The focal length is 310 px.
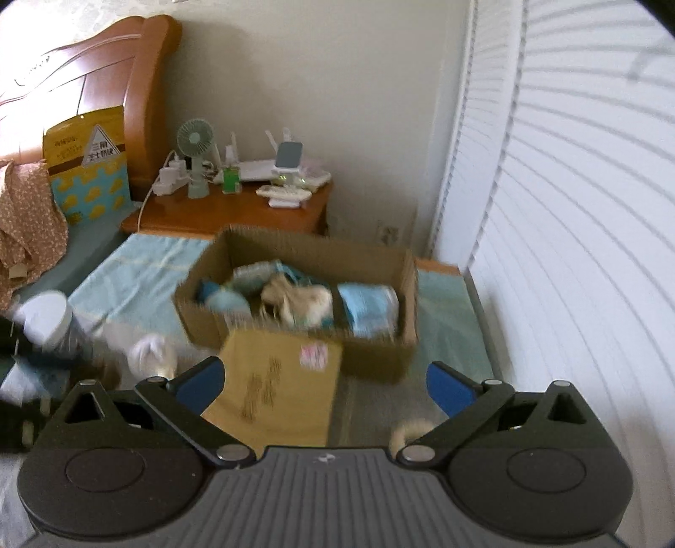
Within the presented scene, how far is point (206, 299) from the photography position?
29.7 cm

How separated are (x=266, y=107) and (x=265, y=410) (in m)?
0.89

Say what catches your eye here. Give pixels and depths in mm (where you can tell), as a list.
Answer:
- white round lidded jar [49, 316]
- wooden nightstand [228, 211]: 693 mm
- gold tissue box [279, 388]: 207 mm

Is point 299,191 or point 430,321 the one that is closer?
point 430,321

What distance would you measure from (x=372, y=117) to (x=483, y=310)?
2.161ft

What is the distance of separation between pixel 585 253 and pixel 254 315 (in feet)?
1.03

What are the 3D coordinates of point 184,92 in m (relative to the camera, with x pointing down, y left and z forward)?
(-0.634, 0.458, 0.791)

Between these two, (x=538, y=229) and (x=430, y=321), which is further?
(x=430, y=321)

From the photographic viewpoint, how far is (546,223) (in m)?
0.25

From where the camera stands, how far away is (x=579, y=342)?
0.18 meters

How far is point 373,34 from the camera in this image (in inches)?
25.34

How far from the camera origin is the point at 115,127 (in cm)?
62.6

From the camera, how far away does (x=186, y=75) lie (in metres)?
0.76

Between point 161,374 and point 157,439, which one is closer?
point 157,439

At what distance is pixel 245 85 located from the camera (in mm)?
775

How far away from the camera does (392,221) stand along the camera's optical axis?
98.1 cm

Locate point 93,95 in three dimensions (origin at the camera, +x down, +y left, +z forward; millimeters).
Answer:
(-638, 774, 668)

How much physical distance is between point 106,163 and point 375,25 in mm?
825
